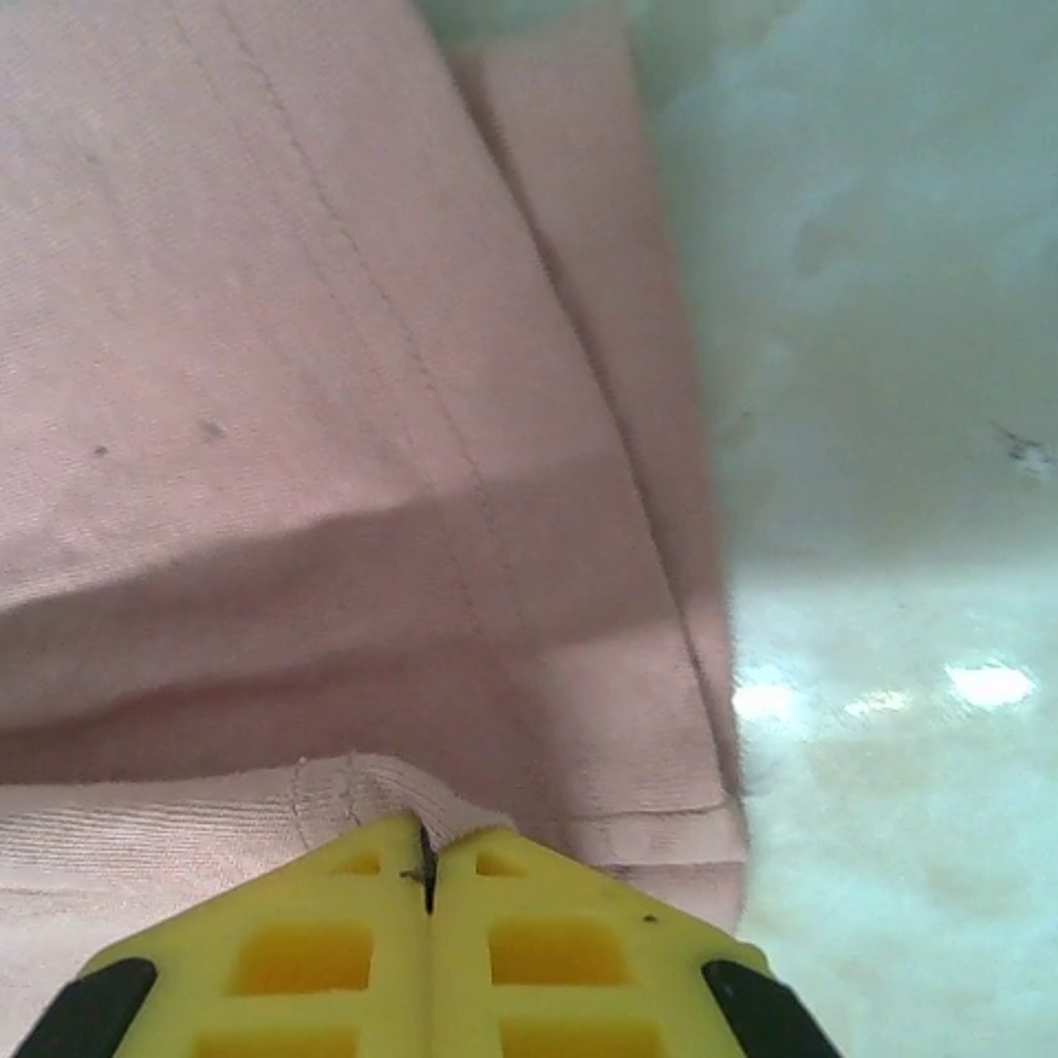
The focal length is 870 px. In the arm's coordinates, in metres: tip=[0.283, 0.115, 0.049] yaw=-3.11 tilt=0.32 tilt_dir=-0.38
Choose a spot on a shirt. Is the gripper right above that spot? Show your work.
Shirt: pixel (164, 331)
Going straight down, the gripper lands at: (505, 698)
Error right in the image ≈ -0.051 m
Error up in the image ≈ 0.053 m
Image right, in the arm's axes = (cos(yaw), sin(yaw)) = (cos(-3.11), sin(-3.11)) = (-1.000, -0.032)
Image up, in the arm's axes = (-sin(yaw), cos(yaw)) = (0.032, -1.000)
Move = error right * image right + error up * image up = -0.051 * (-1.000, -0.032) + 0.053 * (0.032, -1.000) = (0.053, -0.051) m
Target = tip + move = (0.283, 0.115) + (0.053, -0.051) = (0.336, 0.064) m
Length of the move = sqrt(0.053^2 + (-0.051)^2) = 0.074 m
Lined up (within 0.02 m)? 0.074 >= 0.02, so no
